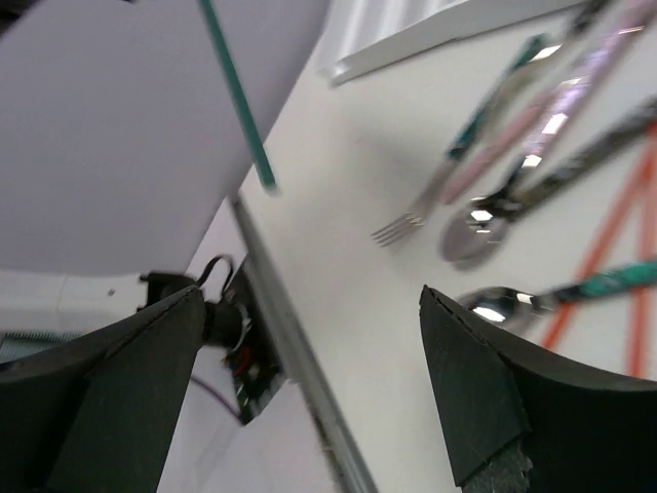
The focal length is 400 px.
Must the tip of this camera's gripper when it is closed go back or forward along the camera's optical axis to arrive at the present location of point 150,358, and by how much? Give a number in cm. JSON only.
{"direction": "back", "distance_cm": 4.5}

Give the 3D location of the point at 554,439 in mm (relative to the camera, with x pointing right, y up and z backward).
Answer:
(36, -29, -63)

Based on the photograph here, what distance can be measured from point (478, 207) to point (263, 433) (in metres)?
0.35

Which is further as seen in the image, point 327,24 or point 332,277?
point 327,24

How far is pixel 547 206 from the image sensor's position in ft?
0.92

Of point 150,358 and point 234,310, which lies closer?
point 150,358

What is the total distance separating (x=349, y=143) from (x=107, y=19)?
390mm

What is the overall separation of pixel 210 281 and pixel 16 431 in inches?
26.67

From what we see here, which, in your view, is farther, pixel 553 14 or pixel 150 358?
pixel 553 14

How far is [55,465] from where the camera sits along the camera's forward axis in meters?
0.07

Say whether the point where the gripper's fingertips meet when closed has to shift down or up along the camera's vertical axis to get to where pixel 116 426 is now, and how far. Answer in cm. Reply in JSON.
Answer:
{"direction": "down", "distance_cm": 2.2}

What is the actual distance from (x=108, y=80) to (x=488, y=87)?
1.782 ft

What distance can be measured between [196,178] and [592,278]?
653 mm

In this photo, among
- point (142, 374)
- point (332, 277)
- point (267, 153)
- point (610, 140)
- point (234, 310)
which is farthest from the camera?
point (267, 153)

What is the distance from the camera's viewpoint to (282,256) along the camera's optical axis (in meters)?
0.55

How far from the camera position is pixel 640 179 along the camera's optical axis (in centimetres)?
24.1

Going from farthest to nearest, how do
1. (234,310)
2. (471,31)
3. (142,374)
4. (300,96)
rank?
(300,96)
(234,310)
(471,31)
(142,374)

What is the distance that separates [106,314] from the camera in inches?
17.07

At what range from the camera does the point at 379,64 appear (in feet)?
1.56

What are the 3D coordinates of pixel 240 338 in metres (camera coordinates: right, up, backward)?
(-0.119, -0.116, -0.544)

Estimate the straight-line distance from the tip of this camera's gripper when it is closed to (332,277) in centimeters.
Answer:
30.6

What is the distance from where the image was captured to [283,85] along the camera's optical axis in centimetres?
69.4

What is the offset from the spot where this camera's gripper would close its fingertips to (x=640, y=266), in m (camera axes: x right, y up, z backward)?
(0.180, 0.009, -0.072)

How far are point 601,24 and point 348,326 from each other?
0.32 metres

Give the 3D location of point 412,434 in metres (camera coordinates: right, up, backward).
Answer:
(0.067, -0.146, -0.320)

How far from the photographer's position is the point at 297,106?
0.64 metres

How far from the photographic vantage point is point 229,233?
0.70m
